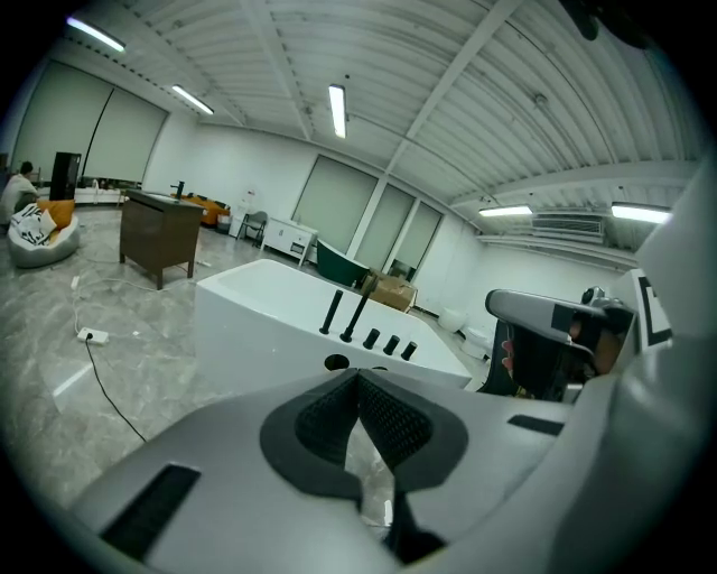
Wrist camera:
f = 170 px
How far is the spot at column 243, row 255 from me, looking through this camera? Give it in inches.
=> 107.0 inches
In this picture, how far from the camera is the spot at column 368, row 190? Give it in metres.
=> 3.745 metres
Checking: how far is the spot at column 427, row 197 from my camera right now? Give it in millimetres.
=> 3755 millimetres
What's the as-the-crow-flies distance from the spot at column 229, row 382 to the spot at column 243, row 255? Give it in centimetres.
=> 269.1 centimetres
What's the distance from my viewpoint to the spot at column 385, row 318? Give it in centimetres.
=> 136.1 centimetres
